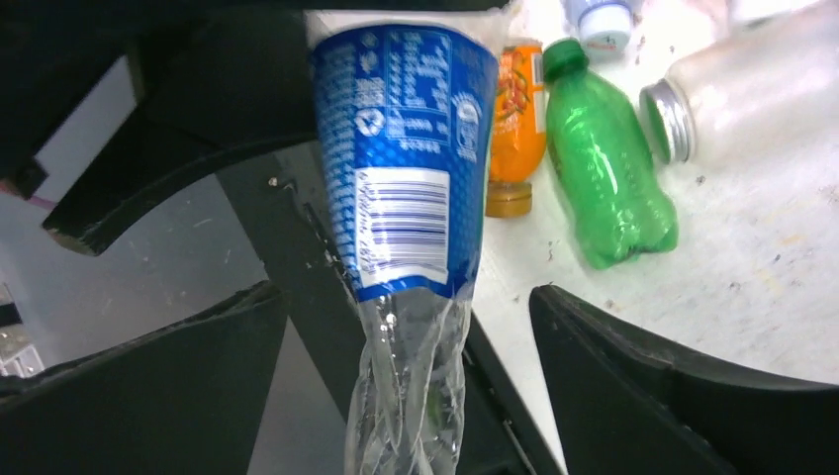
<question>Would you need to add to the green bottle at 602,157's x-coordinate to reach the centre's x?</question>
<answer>no</answer>
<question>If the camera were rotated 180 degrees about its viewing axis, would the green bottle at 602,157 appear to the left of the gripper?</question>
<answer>yes</answer>
